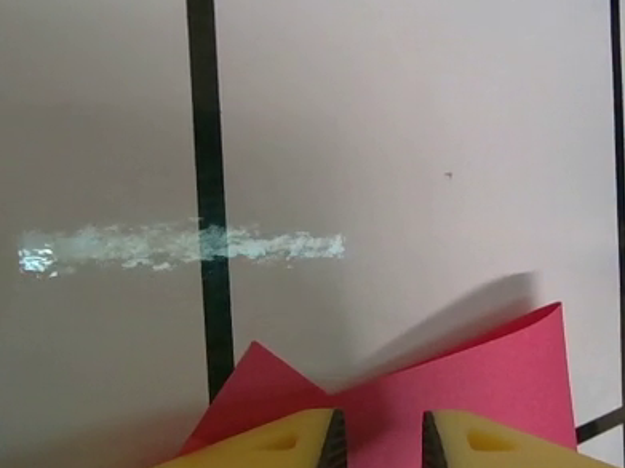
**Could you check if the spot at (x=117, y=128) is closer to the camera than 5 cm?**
No

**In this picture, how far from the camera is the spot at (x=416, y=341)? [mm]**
108 mm

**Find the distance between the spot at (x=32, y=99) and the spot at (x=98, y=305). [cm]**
2.5 cm

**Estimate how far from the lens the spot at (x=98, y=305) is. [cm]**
8.0 cm

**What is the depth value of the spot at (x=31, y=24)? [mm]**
75 mm

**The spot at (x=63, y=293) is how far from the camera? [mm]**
78 mm

